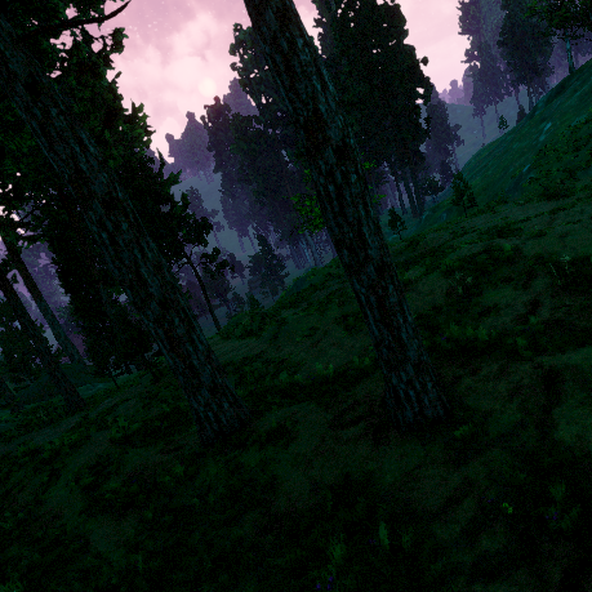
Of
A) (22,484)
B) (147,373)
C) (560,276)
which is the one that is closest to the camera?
(560,276)

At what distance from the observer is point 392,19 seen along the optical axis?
63724 mm

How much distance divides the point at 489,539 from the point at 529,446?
1.30m

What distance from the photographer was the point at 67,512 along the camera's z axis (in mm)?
8304

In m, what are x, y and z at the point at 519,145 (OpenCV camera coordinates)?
(22.13, -14.78, 40.67)

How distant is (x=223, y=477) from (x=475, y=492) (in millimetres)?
3829

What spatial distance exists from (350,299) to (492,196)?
27.3 m

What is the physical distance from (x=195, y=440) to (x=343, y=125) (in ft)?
22.1

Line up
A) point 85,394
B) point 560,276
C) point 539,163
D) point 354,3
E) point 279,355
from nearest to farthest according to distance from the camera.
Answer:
point 560,276
point 279,355
point 539,163
point 85,394
point 354,3

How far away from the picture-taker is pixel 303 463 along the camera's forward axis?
6037 mm

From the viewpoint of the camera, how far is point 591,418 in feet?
14.8

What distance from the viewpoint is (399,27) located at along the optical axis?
212 feet

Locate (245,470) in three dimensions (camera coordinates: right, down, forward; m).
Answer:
(-0.80, 2.82, 6.50)

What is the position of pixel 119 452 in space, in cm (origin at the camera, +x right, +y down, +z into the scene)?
(-384, 344, 905)

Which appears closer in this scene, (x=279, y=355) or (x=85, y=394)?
(x=279, y=355)

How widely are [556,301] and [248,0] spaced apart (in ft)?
25.9

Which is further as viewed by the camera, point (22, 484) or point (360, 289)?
point (22, 484)

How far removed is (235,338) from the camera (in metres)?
21.0

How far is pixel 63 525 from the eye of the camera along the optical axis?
26.0 ft

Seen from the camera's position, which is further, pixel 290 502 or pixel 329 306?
pixel 329 306

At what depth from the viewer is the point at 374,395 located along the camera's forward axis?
6.87 meters

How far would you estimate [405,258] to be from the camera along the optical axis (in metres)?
25.0

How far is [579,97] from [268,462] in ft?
135
